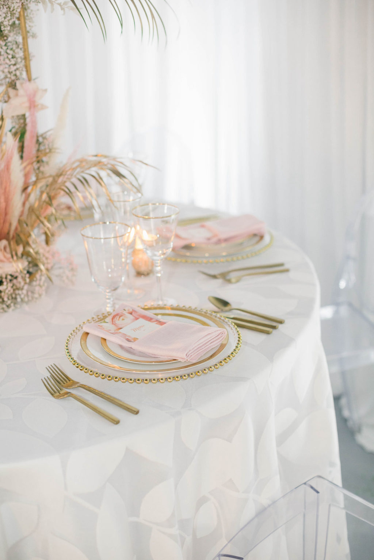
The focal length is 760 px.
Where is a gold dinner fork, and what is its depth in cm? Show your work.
Location: (95, 391)
Endpoints: (45, 368), (138, 413)
Span in the image = sqrt((138 - 45)^2 + (413 - 368)^2) = 103 px
Physical span: about 18.6 cm
Distance = focal length * physical span / span in the image = 760 * 18.6 / 103 = 137.2 cm
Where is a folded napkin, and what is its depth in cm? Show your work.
Location: (156, 335)
Endpoints: (86, 323), (217, 344)
Span in the image = sqrt((217 - 86)^2 + (344 - 323)^2) = 133 px
Physical span: about 25.3 cm
Distance = focal length * physical span / span in the image = 760 * 25.3 / 133 = 144.6 cm
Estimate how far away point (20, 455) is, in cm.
122.2
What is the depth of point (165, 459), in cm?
129.4
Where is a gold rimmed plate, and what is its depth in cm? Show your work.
Location: (153, 371)
Endpoints: (70, 359), (240, 341)
Span in the image = sqrt((240 - 70)^2 + (359 - 341)^2) = 171 px
Physical span: about 32.1 cm
Distance = focal length * physical span / span in the image = 760 * 32.1 / 171 = 142.7 cm
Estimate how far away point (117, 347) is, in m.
1.460
